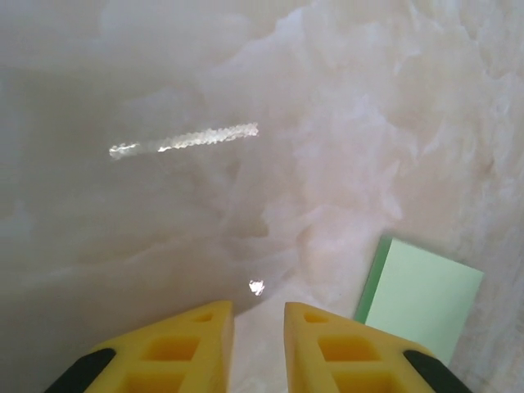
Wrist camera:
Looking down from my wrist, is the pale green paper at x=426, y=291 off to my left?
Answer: No
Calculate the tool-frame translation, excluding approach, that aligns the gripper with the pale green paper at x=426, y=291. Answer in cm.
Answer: Right 8.1 cm, down 3.6 cm
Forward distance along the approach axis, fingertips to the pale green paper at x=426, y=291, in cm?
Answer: 5.1 cm
